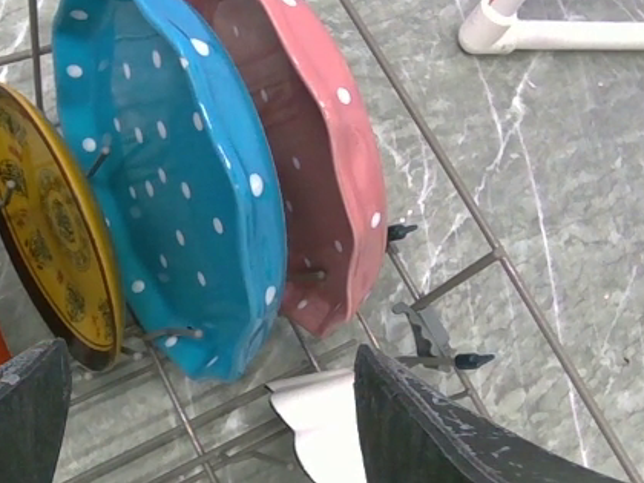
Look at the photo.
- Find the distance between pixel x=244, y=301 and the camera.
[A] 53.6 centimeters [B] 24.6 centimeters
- B
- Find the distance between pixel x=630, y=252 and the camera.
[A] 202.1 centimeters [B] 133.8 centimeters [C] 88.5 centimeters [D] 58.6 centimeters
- D
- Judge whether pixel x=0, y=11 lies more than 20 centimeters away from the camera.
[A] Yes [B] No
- A
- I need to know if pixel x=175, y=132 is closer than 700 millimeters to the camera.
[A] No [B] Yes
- B
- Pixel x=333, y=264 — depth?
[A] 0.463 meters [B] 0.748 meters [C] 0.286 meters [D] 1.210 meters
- C
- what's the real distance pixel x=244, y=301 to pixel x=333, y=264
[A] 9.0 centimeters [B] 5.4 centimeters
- B
